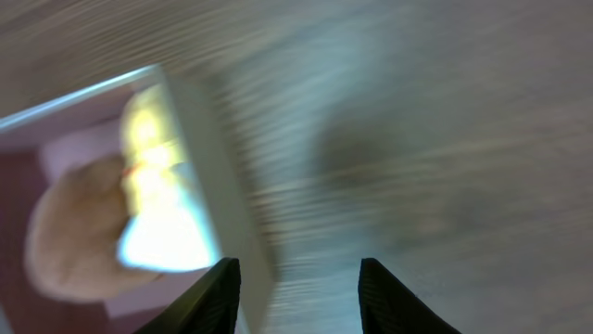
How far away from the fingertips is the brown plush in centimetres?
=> approx. 19.1 centimetres
